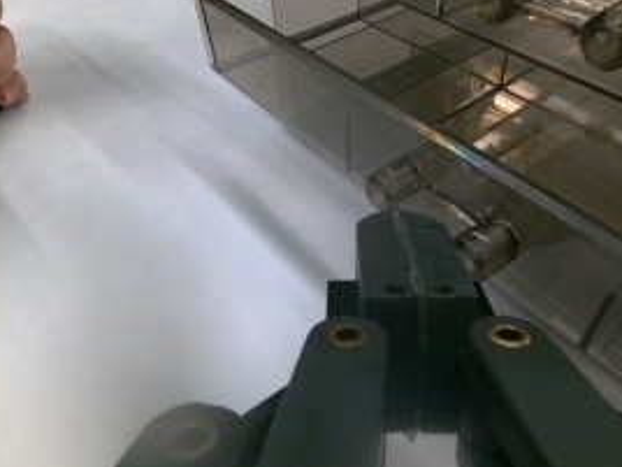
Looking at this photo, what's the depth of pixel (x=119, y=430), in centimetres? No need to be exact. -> 14 cm
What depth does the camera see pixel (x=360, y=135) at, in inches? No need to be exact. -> 5 in
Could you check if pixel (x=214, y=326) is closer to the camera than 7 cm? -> no
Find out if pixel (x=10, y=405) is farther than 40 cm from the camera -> no
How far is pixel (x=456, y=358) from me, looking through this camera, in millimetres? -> 72 mm
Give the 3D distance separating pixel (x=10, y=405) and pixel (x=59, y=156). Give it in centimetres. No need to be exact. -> 11 cm
